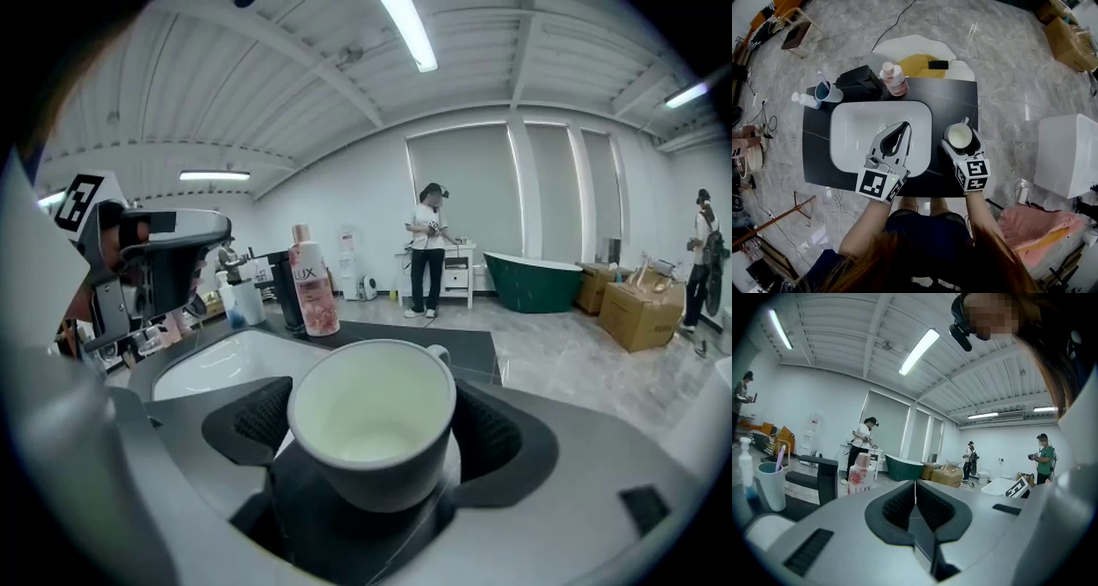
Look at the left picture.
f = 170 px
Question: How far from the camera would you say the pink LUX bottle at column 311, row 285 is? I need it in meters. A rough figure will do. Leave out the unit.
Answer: 0.3

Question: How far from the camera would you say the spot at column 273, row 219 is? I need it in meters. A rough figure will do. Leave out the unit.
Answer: 4.2

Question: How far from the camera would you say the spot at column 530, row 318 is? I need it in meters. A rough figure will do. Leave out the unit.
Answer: 1.6

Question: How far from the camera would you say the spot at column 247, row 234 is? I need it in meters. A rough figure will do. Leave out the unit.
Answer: 4.3

